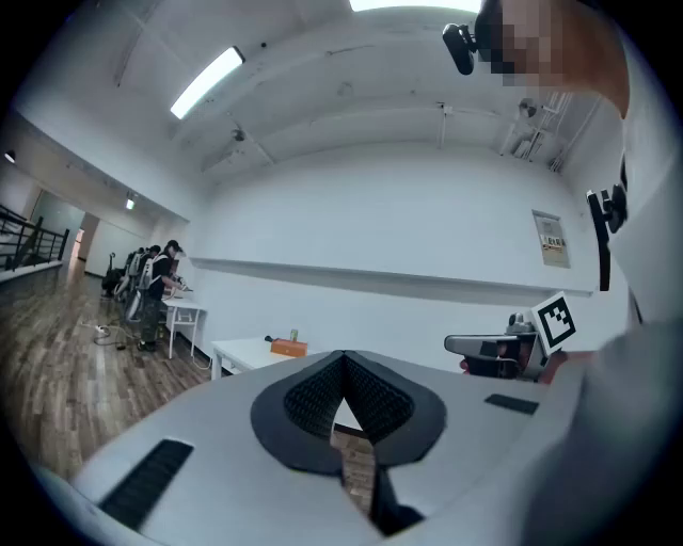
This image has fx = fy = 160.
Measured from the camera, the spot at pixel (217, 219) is 214 cm away.
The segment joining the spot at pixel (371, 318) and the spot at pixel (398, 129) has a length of 201 cm.
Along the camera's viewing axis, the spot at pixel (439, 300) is 118 cm out.
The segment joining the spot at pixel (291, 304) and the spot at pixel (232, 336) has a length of 97 cm.
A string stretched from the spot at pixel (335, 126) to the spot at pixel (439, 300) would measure 211 cm.
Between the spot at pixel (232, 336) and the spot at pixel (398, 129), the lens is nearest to the spot at pixel (398, 129).
